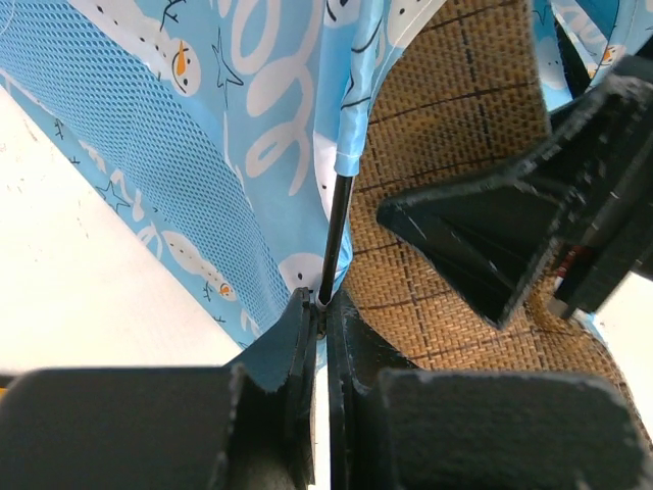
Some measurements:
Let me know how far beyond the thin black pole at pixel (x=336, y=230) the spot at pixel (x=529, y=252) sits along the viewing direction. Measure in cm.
2.1 cm
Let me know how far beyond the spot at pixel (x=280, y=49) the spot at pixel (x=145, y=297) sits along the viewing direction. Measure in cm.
14.5 cm
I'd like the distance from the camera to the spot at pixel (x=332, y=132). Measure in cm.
12.4 cm
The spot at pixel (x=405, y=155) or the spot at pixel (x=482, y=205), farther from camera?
the spot at pixel (x=405, y=155)
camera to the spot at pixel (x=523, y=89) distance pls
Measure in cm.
15.7 cm
